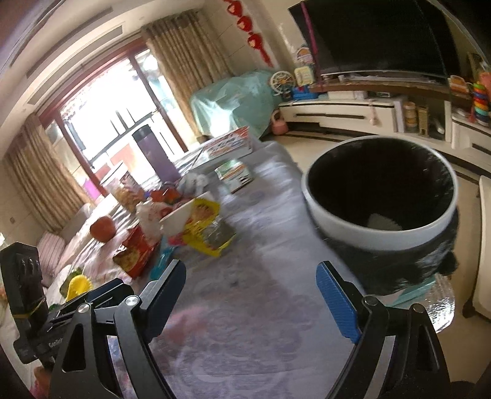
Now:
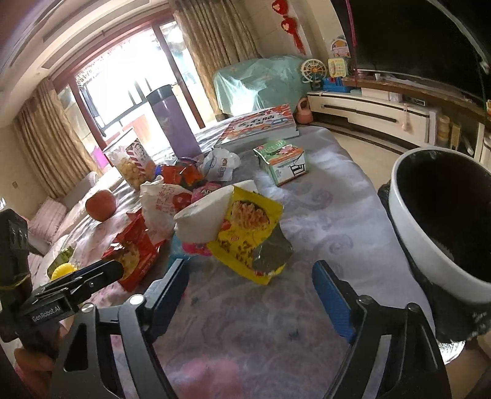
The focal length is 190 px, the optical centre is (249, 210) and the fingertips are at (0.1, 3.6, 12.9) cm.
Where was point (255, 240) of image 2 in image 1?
[206, 227]
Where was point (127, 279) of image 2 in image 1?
[132, 269]
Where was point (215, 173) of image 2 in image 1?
[189, 191]
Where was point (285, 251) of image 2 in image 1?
[224, 230]
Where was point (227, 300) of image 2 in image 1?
[195, 270]
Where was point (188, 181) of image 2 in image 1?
[170, 199]
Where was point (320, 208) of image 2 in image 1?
[255, 204]
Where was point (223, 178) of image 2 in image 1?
[196, 194]
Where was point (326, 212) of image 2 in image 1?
[258, 205]
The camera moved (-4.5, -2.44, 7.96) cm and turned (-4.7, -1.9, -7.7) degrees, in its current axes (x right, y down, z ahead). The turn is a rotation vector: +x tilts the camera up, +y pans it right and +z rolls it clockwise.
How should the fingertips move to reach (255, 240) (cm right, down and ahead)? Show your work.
In image 1: (206, 227)
Lens distortion: small
Corrected for the turn = (206, 227) rotated by (4.7, 1.9, 7.7) degrees = (212, 206)
Parallax in x = 212 - 255 = -43 px
Pixels from centre = 212 - 249 = -37 px
Depth = (focal length * move right - pixels from centre * move ahead) / parallax = (190 * (-4.5) - (-37) * 7.96) / (-43) = (-855 - (-294.52)) / (-43) = -560.48 / (-43) = 13.0 cm
Right of the camera = (x - centre x) * depth / focal length = (255 - 249) * 13.0 / 190 = 0.4 cm
Down from the camera = (y - centre y) * depth / focal length = (240 - 210) * 13.0 / 190 = 2.1 cm
From the fingertips = (right, down, depth) - fingertips = (0.4, 2.1, 13.0) - (0.1, 3.6, 12.9) = (0.3, -1.5, 0.1) cm
Between the fingers? maybe
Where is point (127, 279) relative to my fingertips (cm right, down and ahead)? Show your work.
In image 1: (132, 269)
Lens distortion: too large to triangulate
Estimated depth: about 15.5 cm
Right of the camera: about -12.5 cm
Down from the camera: about 7.1 cm
From the fingertips = (right, down, depth) - fingertips = (-12.5, 7.1, 15.5) - (0.1, 3.6, 12.9) = (-12.6, 3.5, 2.6) cm
Between the fingers? no
